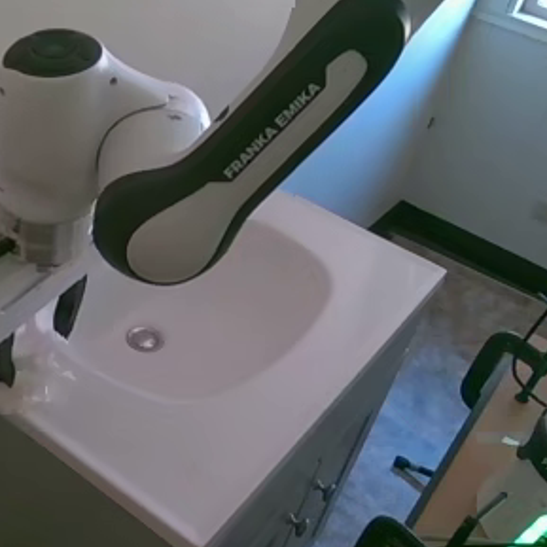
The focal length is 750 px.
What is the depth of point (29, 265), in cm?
64.5
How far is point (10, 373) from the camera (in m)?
0.745
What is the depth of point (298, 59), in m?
0.464
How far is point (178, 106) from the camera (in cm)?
57.8
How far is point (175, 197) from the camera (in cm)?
50.6
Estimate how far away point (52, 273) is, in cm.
68.9
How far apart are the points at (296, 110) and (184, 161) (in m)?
0.081
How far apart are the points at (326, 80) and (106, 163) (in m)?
0.178
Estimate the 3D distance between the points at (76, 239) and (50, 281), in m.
0.073
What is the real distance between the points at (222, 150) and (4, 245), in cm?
22.4
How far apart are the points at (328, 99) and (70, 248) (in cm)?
25.6
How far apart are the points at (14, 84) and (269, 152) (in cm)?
19.1
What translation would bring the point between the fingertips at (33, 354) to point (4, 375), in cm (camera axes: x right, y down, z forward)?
-2.1, 2.0, -4.2
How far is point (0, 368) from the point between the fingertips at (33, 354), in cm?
5.7
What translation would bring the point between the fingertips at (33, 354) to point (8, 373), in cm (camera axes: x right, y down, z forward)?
-1.5, 1.8, -5.2
